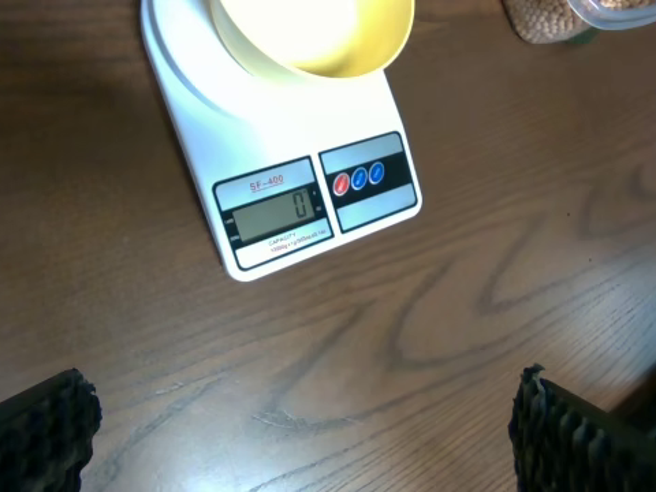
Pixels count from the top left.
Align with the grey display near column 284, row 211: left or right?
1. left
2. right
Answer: 1
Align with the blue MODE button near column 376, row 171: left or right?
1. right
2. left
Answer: 1
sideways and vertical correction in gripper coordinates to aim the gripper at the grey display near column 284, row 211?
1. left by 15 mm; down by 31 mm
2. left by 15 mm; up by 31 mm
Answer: 1
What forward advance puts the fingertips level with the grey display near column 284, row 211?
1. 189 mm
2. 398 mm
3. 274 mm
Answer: 1
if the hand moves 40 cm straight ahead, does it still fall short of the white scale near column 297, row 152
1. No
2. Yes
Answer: 1
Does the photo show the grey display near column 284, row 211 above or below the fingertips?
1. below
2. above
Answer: 2
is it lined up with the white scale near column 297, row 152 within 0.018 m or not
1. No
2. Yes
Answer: 2
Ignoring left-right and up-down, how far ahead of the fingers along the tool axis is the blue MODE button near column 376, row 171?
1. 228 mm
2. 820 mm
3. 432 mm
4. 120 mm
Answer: 1
